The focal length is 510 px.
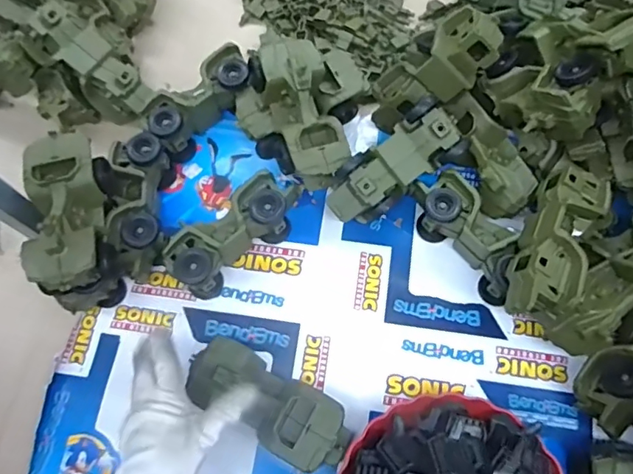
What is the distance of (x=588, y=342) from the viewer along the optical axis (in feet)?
1.79

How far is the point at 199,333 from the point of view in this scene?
649 millimetres

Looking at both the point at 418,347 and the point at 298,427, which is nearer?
the point at 298,427

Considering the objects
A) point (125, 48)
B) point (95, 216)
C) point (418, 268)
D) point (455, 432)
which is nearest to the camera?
point (455, 432)

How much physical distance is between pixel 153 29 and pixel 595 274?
72.5cm

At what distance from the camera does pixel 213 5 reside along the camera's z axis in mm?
834

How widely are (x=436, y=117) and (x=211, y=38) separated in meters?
0.40

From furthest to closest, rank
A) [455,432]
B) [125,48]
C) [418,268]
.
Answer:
[125,48]
[418,268]
[455,432]

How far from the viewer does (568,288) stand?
1.716 feet

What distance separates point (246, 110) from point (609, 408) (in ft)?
1.82

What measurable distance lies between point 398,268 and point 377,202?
0.09 m

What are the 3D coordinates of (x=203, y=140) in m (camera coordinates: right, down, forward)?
(-0.164, -0.140, 0.744)

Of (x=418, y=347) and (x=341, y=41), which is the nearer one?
(x=418, y=347)

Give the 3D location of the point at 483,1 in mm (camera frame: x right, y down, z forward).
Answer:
(249, -353, 763)

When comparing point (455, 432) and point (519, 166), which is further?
point (519, 166)

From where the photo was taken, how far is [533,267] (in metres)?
0.53

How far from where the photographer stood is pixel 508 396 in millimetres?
607

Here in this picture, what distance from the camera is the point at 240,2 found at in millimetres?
836

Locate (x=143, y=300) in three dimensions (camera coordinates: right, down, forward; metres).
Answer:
(-0.223, 0.082, 0.667)

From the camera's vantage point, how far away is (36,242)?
54.6 centimetres

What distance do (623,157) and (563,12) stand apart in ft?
0.63

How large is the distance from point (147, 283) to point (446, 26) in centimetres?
50.3

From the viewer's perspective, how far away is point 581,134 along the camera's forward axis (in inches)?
23.20
